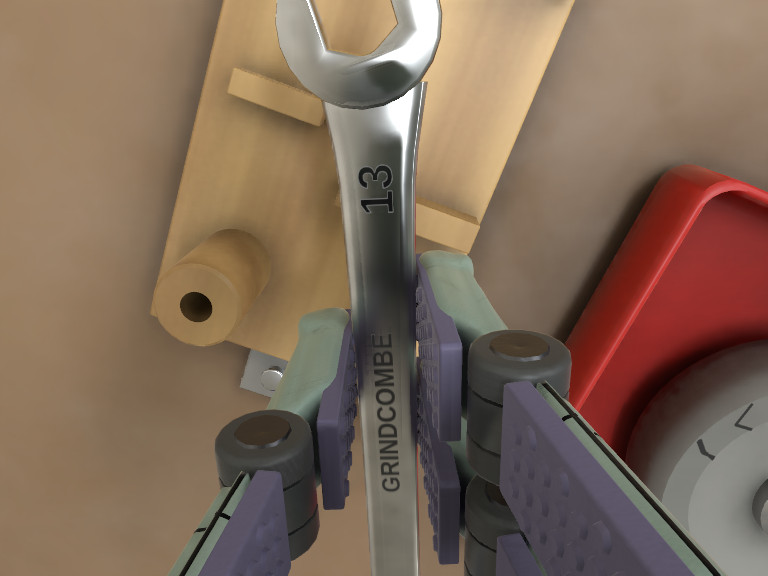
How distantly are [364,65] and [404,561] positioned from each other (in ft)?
0.382

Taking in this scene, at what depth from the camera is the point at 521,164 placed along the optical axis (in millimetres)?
206

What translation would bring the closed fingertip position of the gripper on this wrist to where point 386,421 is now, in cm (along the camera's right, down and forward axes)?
(0.0, 1.1, 0.8)

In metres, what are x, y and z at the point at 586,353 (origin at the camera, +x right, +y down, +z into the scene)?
(0.068, 0.022, 0.203)

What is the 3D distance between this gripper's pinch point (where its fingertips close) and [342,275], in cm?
8.8

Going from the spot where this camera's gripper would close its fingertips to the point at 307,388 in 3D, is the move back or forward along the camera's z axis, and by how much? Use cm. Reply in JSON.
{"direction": "back", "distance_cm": 2.3}

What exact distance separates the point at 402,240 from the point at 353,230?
0.010 m

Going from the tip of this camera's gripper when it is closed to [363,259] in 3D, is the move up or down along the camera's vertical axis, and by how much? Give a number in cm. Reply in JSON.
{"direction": "up", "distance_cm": 2.5}

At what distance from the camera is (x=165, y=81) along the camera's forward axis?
0.664 ft

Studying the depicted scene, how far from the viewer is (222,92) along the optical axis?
0.193 m

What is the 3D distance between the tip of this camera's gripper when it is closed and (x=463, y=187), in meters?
0.091

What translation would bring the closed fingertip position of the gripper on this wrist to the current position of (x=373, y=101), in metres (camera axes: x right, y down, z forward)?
(-0.003, -0.053, -0.017)

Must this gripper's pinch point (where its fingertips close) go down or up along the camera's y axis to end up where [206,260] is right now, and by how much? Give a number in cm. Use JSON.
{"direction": "up", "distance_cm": 2.7}

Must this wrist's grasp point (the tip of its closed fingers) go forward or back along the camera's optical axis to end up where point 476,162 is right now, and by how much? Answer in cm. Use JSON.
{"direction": "forward", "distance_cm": 6.8}

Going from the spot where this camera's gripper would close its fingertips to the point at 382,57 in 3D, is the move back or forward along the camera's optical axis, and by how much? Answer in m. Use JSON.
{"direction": "back", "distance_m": 0.020}

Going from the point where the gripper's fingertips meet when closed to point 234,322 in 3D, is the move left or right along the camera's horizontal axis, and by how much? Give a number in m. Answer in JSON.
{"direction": "left", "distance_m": 0.044}

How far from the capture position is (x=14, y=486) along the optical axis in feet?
0.865

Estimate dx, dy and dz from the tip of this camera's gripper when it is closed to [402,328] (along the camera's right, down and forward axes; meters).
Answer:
(0.003, -0.010, 0.000)

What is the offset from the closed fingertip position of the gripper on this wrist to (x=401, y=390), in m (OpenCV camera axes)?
(0.003, 0.004, 0.005)
